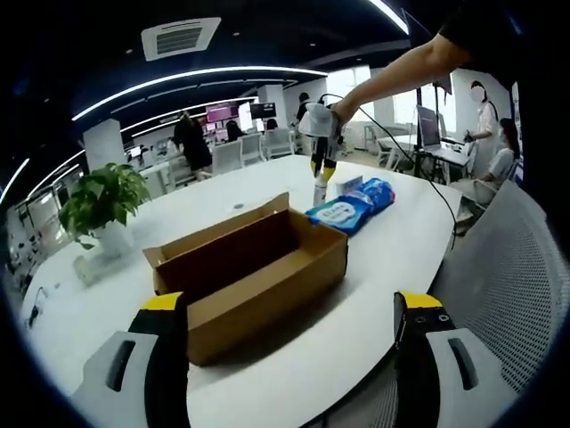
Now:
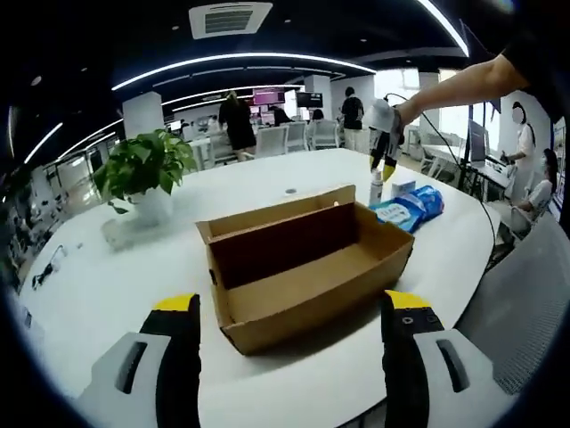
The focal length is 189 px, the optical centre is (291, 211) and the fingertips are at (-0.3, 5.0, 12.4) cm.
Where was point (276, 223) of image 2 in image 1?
[213, 240]
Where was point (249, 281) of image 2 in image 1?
[201, 297]
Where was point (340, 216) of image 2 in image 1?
[275, 224]
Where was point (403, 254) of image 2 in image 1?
[339, 253]
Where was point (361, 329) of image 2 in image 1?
[306, 331]
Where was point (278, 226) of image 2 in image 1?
[214, 242]
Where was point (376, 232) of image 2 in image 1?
[310, 234]
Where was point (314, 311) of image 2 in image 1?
[256, 318]
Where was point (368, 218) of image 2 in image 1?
[302, 223]
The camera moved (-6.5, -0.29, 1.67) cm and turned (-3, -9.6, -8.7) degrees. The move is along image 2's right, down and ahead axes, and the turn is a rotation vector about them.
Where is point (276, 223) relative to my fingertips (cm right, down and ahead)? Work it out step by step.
Same point in image 1: (213, 240)
Lens distortion: too large to triangulate
Estimated depth ≈ 30.7 cm
Right of the camera = (x - centre x) × depth / focal length = (276 - 291) × 30.7 / 189 = -2.4 cm
Down from the camera = (y - centre y) × depth / focal length = (223 - 211) × 30.7 / 189 = 1.9 cm
Offset = (right, down, depth) - fingertips = (-2.4, 1.9, 30.7) - (-0.3, 5.0, 12.4) = (-2.1, -3.1, 18.3) cm
Would closing now pinch that exact spot? no
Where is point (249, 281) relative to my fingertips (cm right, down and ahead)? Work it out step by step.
Same point in image 1: (201, 297)
Lens distortion: too large to triangulate
Estimated depth ≈ 30.9 cm
Right of the camera ≈ -7.4 cm
Down from the camera ≈ 12.2 cm
Offset = (right, down, depth) - fingertips = (-7.4, 12.2, 30.9) - (-0.3, 5.0, 12.4) = (-7.1, 7.2, 18.5) cm
Would closing now pinch that exact spot? no
